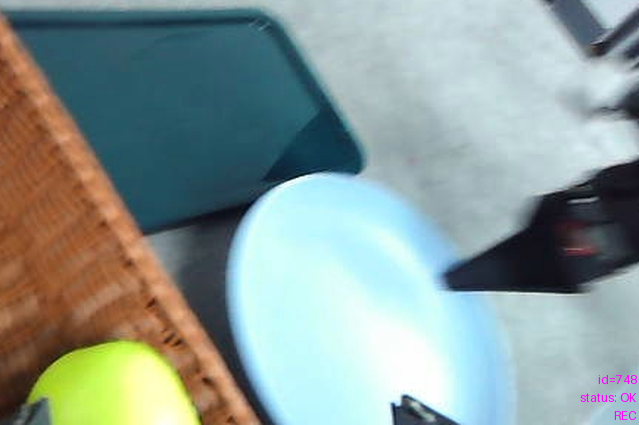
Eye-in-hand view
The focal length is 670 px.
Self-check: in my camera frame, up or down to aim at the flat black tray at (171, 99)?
up
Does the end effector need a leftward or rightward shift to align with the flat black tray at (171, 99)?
left
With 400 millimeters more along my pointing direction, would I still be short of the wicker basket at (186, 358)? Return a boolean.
false
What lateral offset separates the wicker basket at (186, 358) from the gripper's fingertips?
17 millimeters to the left
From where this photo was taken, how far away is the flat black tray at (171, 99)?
approx. 453 millimeters
